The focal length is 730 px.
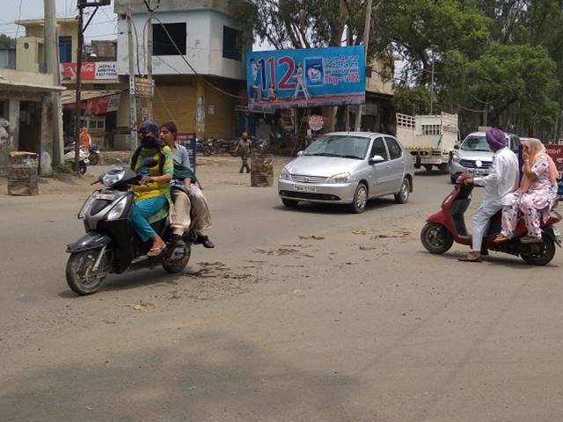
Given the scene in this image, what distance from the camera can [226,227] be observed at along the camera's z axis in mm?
12251

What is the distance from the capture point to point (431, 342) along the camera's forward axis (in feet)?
18.6

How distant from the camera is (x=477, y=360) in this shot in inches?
205

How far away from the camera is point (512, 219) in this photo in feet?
28.6

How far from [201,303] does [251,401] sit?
2.57 m

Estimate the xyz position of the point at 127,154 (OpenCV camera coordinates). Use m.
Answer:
(-6.97, -2.59, 33.43)

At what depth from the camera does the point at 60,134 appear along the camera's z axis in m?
19.7

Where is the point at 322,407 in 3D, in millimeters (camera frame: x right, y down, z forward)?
(241, 1148, 4340)

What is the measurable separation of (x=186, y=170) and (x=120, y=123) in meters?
32.0

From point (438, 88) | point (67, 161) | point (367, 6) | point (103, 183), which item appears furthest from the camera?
point (438, 88)

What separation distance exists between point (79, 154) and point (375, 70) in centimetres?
2742

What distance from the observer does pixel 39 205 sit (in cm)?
1469

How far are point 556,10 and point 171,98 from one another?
26.4 m

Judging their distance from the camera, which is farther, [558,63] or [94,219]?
[558,63]

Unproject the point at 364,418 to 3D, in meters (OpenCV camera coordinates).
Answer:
(0.47, 1.17, 4.18)

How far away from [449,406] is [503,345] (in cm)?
142

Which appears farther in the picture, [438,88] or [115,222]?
[438,88]

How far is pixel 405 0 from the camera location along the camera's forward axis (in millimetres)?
39191

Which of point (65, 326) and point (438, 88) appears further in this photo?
point (438, 88)

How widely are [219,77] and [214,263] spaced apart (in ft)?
94.5

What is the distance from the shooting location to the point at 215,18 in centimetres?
3557

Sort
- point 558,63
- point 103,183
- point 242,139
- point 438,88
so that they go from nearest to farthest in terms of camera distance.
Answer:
1. point 103,183
2. point 242,139
3. point 438,88
4. point 558,63

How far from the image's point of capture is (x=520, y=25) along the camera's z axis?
49931 millimetres
